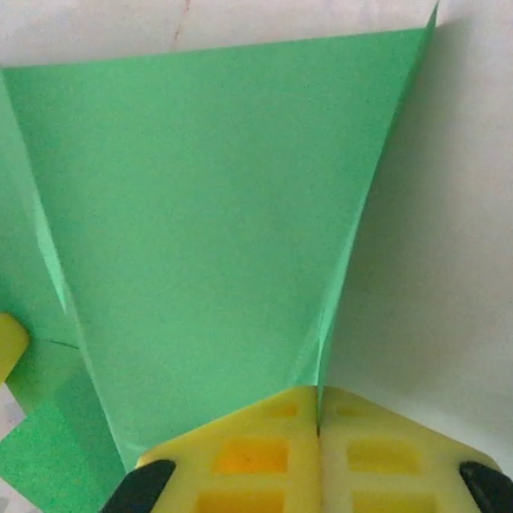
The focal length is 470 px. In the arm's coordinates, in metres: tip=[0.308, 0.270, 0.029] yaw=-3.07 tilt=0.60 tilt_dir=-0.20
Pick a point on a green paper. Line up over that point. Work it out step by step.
Green paper: pixel (60, 459)
Going straight down, the gripper lands at: (355, 373)
Error right in the picture ≈ -0.122 m
Error up in the picture ≈ -0.075 m
Picture right, in the arm's axes = (cos(yaw), sin(yaw)) = (cos(-3.07), sin(-3.07)) = (-0.997, -0.072)
Picture up, in the arm's axes = (-sin(yaw), cos(yaw)) = (0.072, -0.997)
Move = error right * picture right + error up * picture up = -0.122 * (-0.997, -0.072) + (-0.075) * (0.072, -0.997) = (0.116, 0.084) m
Goal = tip + move = (0.308, 0.270) + (0.116, 0.084) = (0.424, 0.354) m
Distance to move = sqrt(0.116^2 + 0.084^2) = 0.143 m
Lined up already (within 0.02 m)? 0.143 >= 0.02, so no
